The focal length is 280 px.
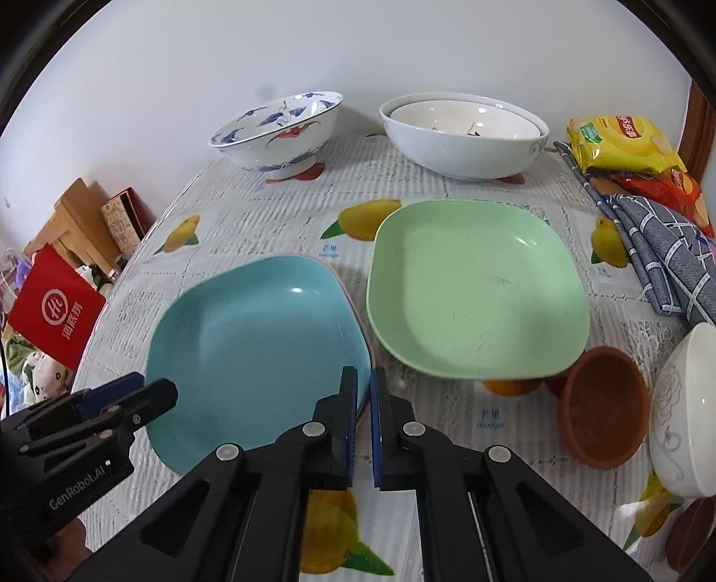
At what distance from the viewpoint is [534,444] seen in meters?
0.122

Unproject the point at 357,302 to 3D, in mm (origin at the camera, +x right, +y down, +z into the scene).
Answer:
(-4, -2, 193)

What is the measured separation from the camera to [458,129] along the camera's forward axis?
0.307m

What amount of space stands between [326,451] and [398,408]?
0.096 ft

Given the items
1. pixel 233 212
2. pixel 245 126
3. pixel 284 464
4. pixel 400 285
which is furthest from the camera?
pixel 245 126

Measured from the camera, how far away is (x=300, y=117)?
1.109 feet

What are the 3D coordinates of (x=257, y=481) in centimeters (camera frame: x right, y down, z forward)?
(-2.8, 4.7, 5.9)

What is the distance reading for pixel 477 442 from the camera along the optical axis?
0.130 metres

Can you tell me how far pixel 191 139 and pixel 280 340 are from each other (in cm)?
50.1

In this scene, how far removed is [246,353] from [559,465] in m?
0.209

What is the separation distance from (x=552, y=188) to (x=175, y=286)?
0.429 metres

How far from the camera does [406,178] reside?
27.5 centimetres

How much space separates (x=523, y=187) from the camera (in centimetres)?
24.9

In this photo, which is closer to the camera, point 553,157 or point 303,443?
point 303,443

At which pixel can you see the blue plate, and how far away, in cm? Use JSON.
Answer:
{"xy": [251, 345], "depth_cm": 17.1}

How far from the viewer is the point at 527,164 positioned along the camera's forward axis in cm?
21.4

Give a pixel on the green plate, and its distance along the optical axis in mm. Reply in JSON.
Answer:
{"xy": [479, 287], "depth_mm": 185}

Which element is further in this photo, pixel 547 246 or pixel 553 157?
pixel 553 157

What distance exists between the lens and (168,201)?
0.515 meters
